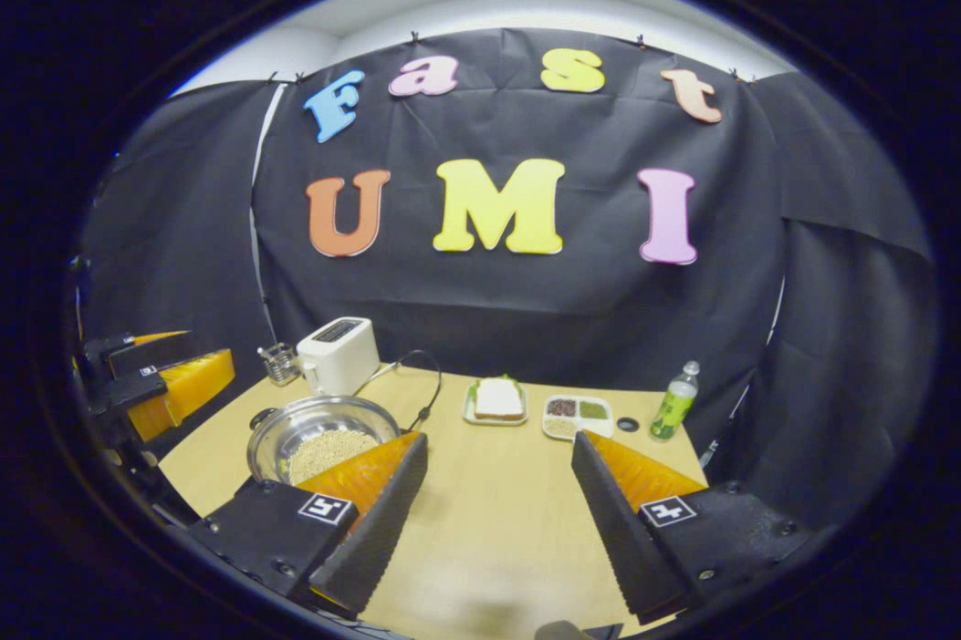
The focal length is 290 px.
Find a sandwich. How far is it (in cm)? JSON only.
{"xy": [497, 400], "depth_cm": 63.8}
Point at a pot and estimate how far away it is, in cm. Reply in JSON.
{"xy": [322, 437], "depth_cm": 38.5}
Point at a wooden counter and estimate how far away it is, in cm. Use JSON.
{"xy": [507, 500], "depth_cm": 41.5}
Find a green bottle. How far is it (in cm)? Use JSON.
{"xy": [673, 413], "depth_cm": 48.7}
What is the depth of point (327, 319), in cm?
84.5
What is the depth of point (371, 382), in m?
0.729
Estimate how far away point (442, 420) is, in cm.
61.2
